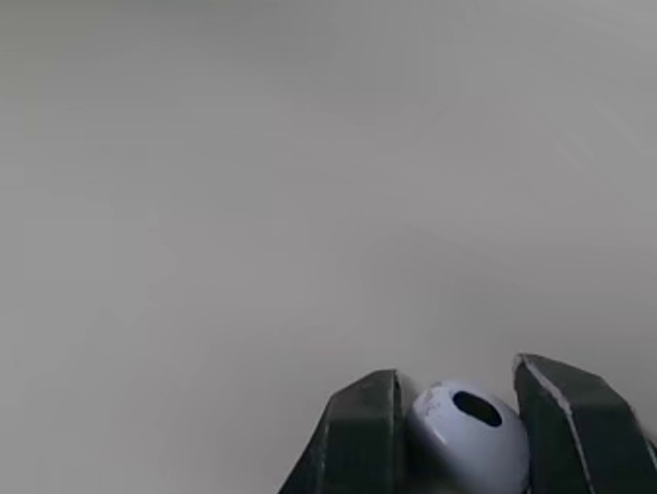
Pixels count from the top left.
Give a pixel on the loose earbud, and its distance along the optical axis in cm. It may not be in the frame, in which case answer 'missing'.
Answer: (473, 438), 8.4 cm
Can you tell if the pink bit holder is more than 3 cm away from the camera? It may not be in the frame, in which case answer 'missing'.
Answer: missing
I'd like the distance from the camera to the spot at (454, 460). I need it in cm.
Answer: 8.4
